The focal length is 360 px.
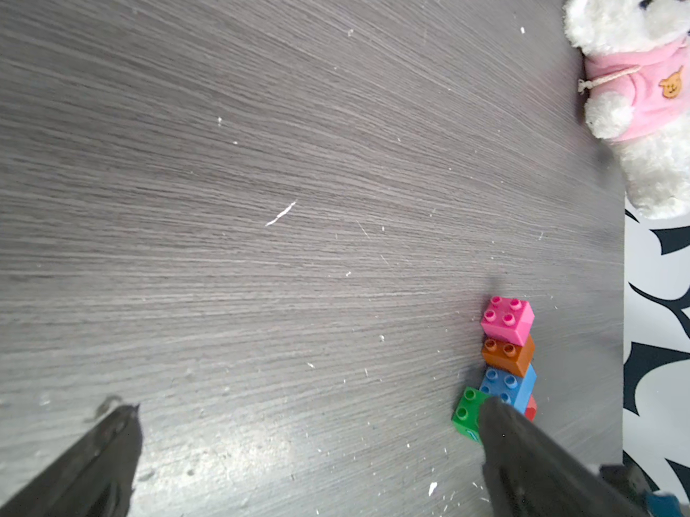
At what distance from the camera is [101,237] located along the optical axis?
13.6 centimetres

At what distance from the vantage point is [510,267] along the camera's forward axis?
0.380 meters

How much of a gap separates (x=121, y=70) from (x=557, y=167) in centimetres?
47.1

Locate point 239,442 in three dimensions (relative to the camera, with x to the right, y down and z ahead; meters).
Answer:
(-0.055, 0.087, 0.185)

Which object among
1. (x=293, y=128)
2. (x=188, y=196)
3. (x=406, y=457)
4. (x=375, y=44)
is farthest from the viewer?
(x=406, y=457)

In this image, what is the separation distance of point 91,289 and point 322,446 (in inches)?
6.09

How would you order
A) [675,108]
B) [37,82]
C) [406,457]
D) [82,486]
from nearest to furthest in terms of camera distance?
[82,486], [37,82], [406,457], [675,108]

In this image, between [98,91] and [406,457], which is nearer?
[98,91]

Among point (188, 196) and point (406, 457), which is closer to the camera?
point (188, 196)

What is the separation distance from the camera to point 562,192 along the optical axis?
1.521 feet

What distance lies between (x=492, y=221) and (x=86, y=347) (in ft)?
1.085

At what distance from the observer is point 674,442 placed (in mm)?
661

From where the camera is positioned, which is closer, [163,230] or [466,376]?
[163,230]

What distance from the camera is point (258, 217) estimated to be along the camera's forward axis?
18.5 centimetres

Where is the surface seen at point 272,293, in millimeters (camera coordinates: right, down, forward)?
(-40, 17, 193)

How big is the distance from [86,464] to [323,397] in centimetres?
15.9

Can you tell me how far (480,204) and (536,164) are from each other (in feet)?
0.425

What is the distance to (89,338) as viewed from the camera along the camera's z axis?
5.37 inches

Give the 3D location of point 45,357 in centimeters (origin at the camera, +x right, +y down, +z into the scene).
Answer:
(-11.3, 3.5, 12.7)

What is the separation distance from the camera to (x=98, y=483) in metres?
0.079

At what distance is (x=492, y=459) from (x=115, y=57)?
0.617 ft

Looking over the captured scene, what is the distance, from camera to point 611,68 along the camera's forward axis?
0.475m

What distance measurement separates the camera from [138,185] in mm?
144
